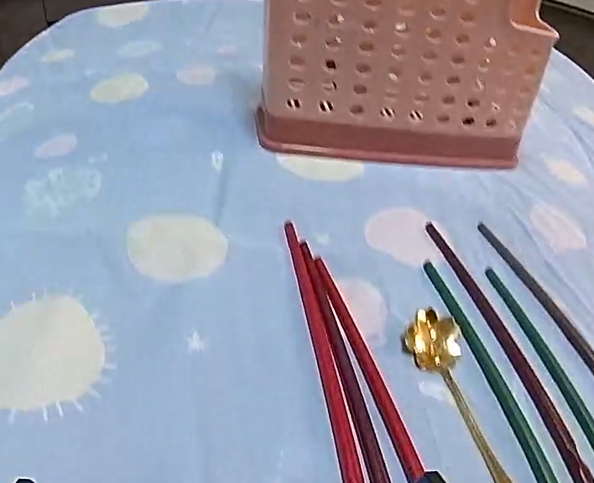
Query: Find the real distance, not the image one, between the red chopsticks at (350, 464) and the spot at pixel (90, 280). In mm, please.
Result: Somewhere around 144 millimeters.
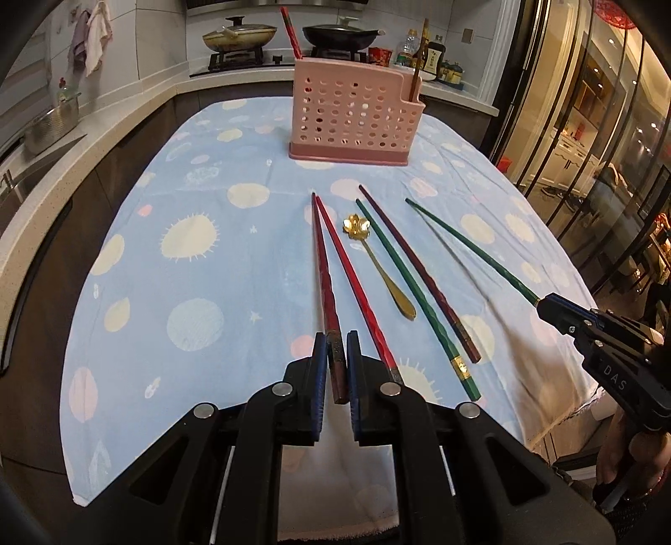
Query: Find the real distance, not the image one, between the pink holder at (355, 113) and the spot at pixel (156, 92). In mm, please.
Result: Somewhere around 692 millimeters.
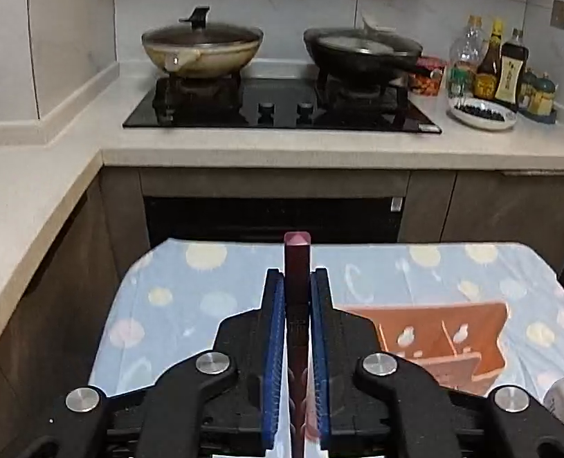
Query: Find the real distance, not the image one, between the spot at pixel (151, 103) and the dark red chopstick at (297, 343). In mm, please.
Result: Somewhere around 1038 millimeters.
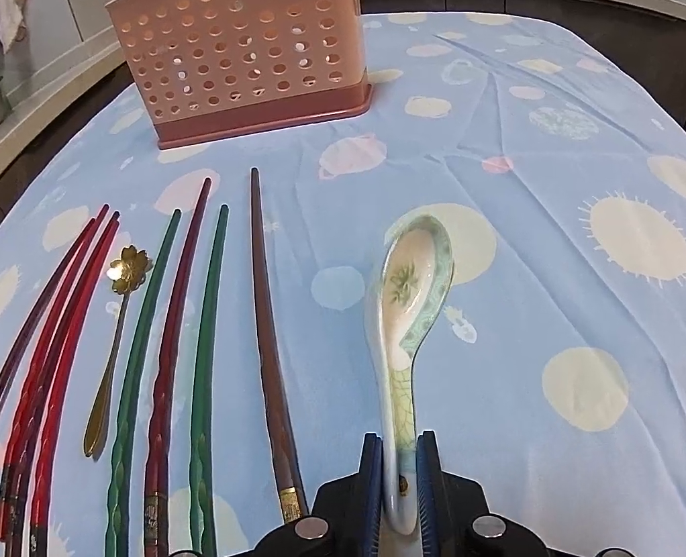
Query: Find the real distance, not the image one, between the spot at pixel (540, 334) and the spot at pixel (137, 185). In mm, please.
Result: Somewhere around 295 millimeters.
